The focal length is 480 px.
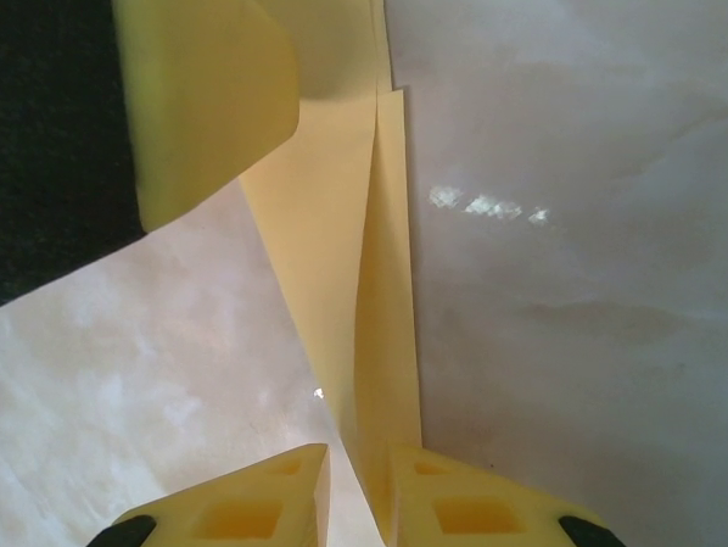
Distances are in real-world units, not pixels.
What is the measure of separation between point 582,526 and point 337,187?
0.225ft

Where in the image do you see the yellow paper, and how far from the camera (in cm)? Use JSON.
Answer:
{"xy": [368, 294], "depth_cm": 9.4}

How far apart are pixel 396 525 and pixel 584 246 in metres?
0.05

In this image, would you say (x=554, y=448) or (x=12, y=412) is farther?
(x=12, y=412)

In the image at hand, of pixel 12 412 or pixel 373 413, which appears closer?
pixel 373 413

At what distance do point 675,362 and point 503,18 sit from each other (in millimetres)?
61

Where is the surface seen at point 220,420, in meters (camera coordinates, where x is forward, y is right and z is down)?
(0.119, -0.036, 0.037)

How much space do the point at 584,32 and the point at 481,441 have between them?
0.233ft

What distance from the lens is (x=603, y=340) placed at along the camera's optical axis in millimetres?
78

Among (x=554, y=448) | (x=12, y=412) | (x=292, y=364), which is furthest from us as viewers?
(x=12, y=412)

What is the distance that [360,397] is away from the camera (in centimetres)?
9.8

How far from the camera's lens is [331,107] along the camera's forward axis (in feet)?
0.30

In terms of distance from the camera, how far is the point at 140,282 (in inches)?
4.92

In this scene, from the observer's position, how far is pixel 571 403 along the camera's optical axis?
0.267 feet

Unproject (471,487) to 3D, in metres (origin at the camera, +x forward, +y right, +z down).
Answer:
(0.071, 0.016, 0.032)

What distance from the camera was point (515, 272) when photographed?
83 millimetres

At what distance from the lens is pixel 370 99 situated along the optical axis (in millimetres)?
89

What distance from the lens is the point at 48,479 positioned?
0.16 metres
